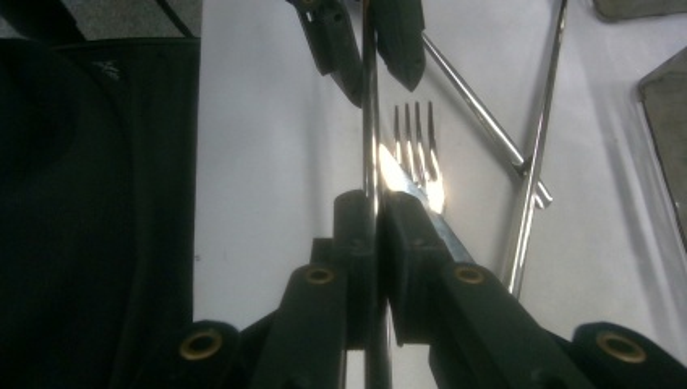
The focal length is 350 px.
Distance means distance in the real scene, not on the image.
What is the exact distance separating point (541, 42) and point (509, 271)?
13.8 centimetres

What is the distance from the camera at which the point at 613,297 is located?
0.171 metres

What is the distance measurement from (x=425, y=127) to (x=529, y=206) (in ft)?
0.225

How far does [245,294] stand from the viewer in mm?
172

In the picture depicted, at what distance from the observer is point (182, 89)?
0.269m

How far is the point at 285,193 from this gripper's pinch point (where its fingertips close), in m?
0.083

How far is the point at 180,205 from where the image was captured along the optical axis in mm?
236

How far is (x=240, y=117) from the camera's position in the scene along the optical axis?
0.197 meters

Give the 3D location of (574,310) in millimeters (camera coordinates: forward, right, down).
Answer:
(170, 112, 56)

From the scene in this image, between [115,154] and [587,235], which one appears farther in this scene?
[115,154]

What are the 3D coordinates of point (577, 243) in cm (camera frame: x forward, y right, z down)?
(17.8, 11.9, 2.5)

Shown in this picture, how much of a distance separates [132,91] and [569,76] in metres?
0.304

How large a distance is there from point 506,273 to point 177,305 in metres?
0.190

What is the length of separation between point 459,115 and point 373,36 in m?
0.088

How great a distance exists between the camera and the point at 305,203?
18.4 cm

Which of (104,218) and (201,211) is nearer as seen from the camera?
(201,211)

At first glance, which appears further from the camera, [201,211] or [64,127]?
[64,127]

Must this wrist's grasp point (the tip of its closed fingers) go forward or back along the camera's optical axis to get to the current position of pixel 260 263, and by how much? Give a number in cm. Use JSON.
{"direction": "forward", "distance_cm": 6.4}

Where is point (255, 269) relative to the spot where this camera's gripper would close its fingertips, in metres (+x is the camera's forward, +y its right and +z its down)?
(0.063, -0.053, 0.031)

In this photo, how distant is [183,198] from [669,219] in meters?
0.283

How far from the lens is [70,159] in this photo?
0.221 m

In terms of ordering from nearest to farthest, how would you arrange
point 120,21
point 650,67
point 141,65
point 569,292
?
point 569,292, point 650,67, point 141,65, point 120,21

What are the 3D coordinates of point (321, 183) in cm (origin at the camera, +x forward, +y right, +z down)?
(18.7, -1.1, -0.6)

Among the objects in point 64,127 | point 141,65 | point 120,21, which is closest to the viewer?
point 64,127

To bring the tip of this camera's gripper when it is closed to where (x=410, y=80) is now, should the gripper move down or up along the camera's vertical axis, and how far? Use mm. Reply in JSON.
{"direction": "up", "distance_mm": 51}

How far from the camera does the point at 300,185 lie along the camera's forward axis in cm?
18.7

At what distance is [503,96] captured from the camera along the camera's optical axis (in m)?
0.200
